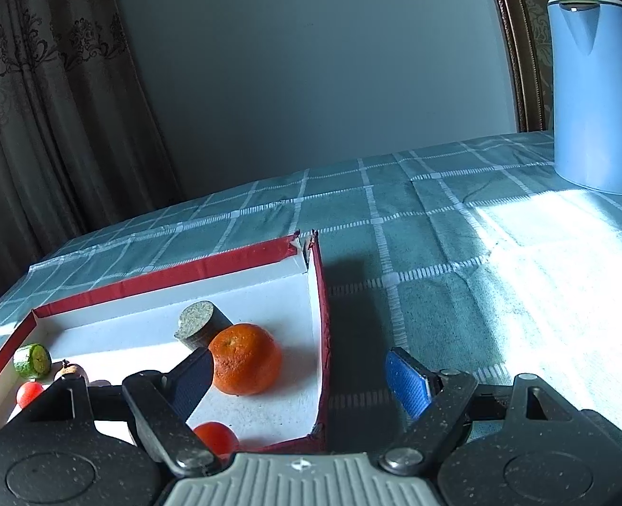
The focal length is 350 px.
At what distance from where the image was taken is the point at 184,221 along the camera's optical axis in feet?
1.640

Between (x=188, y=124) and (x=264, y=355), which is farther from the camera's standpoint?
(x=188, y=124)

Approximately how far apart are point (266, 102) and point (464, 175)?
33.52 inches

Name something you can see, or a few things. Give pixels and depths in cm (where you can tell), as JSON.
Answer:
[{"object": "blue kettle", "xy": [601, 94]}, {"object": "orange", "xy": [247, 359], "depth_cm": 18.4}]

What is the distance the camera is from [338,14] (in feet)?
2.892

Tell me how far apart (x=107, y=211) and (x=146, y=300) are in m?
0.876

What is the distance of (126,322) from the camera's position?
29.8cm

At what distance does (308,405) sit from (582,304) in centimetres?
18.6

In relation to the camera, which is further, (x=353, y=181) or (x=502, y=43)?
(x=502, y=43)

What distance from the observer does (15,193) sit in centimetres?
73.0

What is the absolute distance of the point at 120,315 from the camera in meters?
0.309

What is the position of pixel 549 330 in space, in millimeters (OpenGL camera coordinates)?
(144, -44, -175)

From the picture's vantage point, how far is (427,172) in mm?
457

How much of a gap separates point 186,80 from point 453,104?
0.902 meters

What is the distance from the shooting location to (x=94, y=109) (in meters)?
1.003

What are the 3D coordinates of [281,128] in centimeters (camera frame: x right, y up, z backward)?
(-9.4, 41.1, -112.9)

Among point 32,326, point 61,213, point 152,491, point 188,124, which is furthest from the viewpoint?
point 188,124

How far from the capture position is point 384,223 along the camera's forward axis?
1.149 ft
